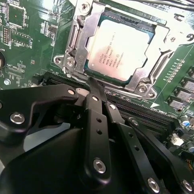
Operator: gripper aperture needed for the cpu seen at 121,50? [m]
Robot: Roughly 0.05 meters
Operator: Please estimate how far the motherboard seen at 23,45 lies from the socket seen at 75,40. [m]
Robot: Roughly 0.06 meters
